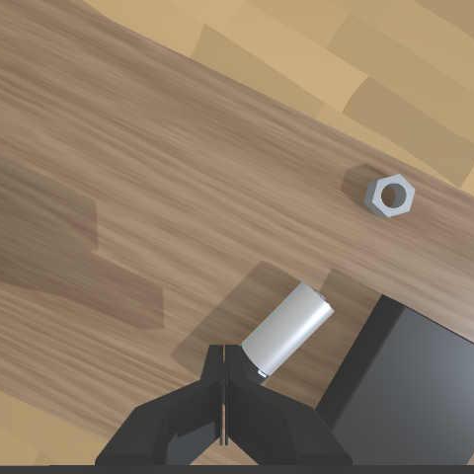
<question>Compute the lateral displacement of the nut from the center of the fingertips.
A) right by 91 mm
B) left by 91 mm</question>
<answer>A</answer>
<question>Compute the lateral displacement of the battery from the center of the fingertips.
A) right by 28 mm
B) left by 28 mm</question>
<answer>A</answer>
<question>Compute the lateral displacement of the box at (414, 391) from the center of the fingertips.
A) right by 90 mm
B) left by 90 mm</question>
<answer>A</answer>
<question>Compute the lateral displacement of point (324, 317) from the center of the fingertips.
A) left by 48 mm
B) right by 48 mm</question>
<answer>B</answer>
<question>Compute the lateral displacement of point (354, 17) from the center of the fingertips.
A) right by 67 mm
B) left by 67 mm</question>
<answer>A</answer>
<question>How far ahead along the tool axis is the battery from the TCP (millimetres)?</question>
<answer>10 mm</answer>
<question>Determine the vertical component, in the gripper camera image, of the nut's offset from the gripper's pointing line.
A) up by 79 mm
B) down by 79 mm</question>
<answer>A</answer>
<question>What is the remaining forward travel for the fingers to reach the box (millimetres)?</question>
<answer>7 mm</answer>
